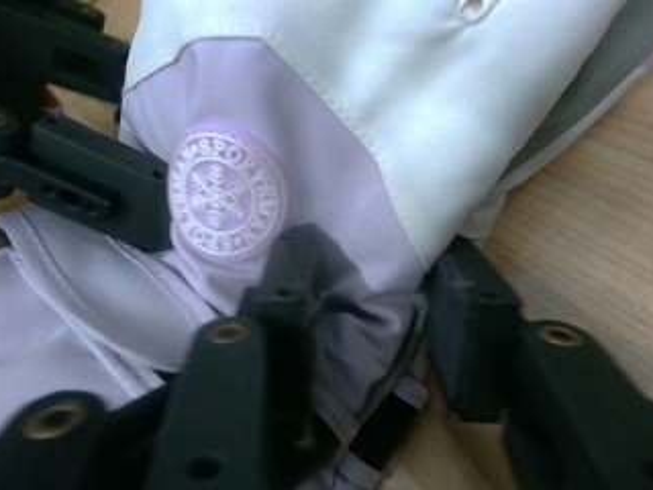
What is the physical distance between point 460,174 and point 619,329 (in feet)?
0.191

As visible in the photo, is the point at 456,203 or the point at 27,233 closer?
the point at 456,203

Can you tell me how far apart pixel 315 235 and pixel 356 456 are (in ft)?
0.152

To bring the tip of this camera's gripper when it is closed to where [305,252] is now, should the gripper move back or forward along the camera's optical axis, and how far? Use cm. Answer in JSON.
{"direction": "back", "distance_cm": 2.6}

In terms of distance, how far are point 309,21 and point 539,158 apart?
0.221ft

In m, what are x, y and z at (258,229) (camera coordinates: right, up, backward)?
(-0.015, 0.003, -0.095)

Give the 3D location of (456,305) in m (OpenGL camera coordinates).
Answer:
(0.023, -0.010, -0.077)

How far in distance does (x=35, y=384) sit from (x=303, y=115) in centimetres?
8.6

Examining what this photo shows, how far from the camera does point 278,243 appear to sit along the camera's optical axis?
0.091 meters

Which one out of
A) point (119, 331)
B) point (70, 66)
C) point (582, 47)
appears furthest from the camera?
point (70, 66)

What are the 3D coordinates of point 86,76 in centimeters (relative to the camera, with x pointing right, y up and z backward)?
(-7.6, 5.4, -14.0)

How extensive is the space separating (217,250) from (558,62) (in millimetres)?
75

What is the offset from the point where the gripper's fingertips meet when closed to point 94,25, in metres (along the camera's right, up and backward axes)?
(-0.089, 0.083, -0.040)

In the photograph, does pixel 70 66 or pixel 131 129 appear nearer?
pixel 131 129

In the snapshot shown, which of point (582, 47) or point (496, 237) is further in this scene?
point (496, 237)

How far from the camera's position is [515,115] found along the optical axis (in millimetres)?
80

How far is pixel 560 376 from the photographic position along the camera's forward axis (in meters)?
0.061

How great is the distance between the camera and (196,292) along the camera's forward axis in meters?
0.108

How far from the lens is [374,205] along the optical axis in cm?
9.0

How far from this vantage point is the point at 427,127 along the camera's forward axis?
0.274 feet

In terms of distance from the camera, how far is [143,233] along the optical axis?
0.324 feet

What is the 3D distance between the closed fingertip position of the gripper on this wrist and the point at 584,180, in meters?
0.067

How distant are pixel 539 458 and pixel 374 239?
0.047 meters

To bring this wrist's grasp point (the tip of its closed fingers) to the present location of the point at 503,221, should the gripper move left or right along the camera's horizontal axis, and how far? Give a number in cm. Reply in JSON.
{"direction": "right", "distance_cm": 3.9}

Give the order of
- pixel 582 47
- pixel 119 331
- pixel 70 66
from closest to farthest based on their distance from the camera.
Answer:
pixel 582 47
pixel 119 331
pixel 70 66

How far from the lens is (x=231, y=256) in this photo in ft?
0.317

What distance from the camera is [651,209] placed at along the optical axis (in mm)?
111
